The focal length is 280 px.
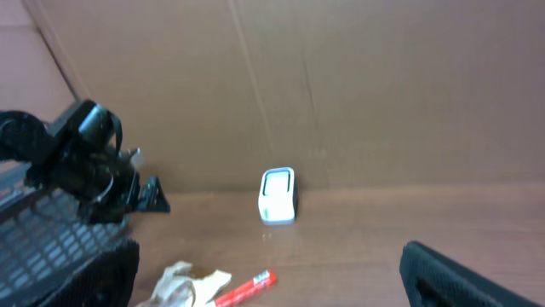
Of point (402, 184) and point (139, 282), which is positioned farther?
point (402, 184)

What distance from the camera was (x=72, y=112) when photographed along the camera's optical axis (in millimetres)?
398

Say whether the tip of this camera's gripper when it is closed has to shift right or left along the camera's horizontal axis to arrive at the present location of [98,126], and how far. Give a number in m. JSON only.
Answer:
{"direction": "left", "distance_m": 0.257}

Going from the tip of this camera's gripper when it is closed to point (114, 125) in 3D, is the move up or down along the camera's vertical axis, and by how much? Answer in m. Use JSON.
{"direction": "up", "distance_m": 0.076}

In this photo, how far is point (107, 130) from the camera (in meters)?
0.42

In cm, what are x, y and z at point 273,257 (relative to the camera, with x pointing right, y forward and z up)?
(0.8, 60.4, -23.1)

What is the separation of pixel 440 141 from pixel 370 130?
157mm

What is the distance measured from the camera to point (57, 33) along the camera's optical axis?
877 millimetres

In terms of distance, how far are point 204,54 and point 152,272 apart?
56.9 centimetres

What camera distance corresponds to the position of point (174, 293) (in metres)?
0.55

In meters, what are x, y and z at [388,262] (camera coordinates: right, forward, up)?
(0.224, 0.518, -0.207)

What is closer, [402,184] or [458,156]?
[458,156]

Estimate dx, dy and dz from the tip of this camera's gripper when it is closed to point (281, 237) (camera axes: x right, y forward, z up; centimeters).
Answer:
(2.7, 56.2, -16.7)

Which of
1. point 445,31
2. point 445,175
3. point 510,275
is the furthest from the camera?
point 445,175

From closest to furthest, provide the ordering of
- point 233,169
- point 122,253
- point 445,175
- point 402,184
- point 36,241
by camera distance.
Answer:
point 122,253
point 36,241
point 445,175
point 402,184
point 233,169

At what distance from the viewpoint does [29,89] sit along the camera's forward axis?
0.83m

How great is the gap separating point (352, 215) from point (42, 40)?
1082mm

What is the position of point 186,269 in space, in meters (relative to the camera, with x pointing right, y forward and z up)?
(-0.194, 0.635, -0.269)

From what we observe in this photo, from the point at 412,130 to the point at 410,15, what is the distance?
0.25 meters

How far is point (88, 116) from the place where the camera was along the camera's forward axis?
0.40 m

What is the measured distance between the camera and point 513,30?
0.51 metres

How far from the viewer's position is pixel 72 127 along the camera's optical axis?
0.39 meters

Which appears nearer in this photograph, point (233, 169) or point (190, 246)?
point (190, 246)

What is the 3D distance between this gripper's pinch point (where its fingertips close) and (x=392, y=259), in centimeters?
51.2

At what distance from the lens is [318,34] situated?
61.9 centimetres

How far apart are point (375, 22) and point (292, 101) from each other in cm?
25.8

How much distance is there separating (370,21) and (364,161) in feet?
1.10
